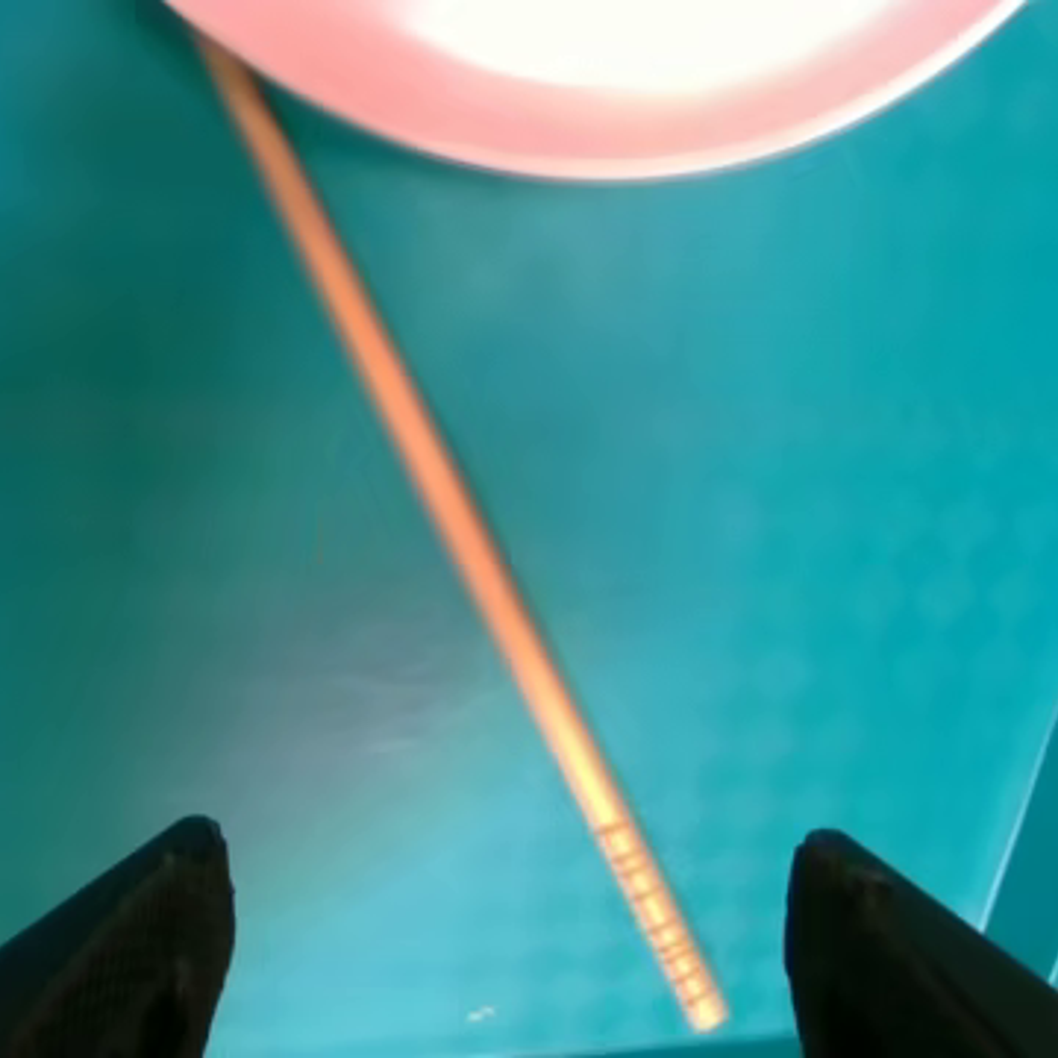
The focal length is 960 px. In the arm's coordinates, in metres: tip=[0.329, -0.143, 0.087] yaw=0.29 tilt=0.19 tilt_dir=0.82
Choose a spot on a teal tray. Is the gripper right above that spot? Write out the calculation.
Teal tray: at (19, 592)
Where the gripper would land: (427, 535)
Offset right in the picture ≈ -0.075 m
Offset up in the picture ≈ -0.008 m
Picture right, in the arm's axes = (cos(yaw), sin(yaw)) = (cos(0.29), sin(0.29)) = (0.958, 0.286)
Picture up, in the arm's axes = (-sin(yaw), cos(yaw)) = (-0.286, 0.958)
Move = offset right × picture right + offset up × picture up = -0.075 × (0.958, 0.286) + (-0.008) × (-0.286, 0.958) = (-0.070, -0.029) m
Target = tip + move = (0.329, -0.143) + (-0.070, -0.029) = (0.259, -0.172) m
Distance to move = √((-0.070)² + (-0.029)²) = 0.076 m
Lined up (within 0.02 m)? 0.076 ≥ 0.02, so no
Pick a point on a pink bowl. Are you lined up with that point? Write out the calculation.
Pink bowl: at (580, 89)
Where the gripper would land: (427, 535)
Offset right in the picture ≈ 0.024 m
Offset up in the picture ≈ 0.078 m
Picture right, in the arm's axes = (cos(yaw), sin(yaw)) = (cos(0.29), sin(0.29)) = (0.958, 0.286)
Picture up, in the arm's axes = (-sin(yaw), cos(yaw)) = (-0.286, 0.958)
Move = offset right × picture right + offset up × picture up = 0.024 × (0.958, 0.286) + 0.078 × (-0.286, 0.958) = (0.001, 0.082) m
Target = tip + move = (0.329, -0.143) + (0.001, 0.082) = (0.330, -0.061) m
Distance to move = √(0.001² + 0.082²) = 0.082 m
Lined up (within 0.02 m)? 0.082 ≥ 0.02, so no
